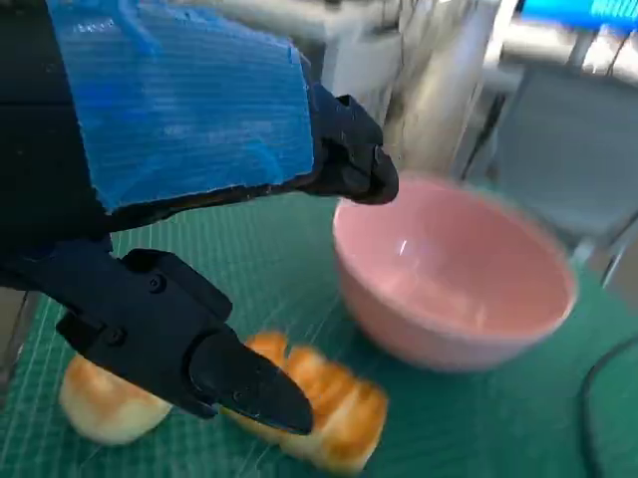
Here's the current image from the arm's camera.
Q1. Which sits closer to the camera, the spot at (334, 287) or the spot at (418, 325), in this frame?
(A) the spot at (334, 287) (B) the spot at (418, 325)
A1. (B) the spot at (418, 325)

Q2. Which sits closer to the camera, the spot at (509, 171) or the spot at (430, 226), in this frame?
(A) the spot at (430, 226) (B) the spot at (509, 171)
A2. (A) the spot at (430, 226)

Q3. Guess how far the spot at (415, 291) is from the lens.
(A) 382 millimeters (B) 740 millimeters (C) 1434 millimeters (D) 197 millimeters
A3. (A) 382 millimeters

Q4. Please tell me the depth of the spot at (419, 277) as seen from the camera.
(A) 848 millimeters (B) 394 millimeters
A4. (B) 394 millimeters

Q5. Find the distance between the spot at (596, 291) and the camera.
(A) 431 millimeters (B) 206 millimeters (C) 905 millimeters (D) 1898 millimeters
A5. (A) 431 millimeters

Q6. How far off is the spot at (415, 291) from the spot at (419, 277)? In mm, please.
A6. 19 millimeters

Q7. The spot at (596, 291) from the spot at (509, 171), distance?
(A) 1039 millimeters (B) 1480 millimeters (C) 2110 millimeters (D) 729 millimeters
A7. (D) 729 millimeters

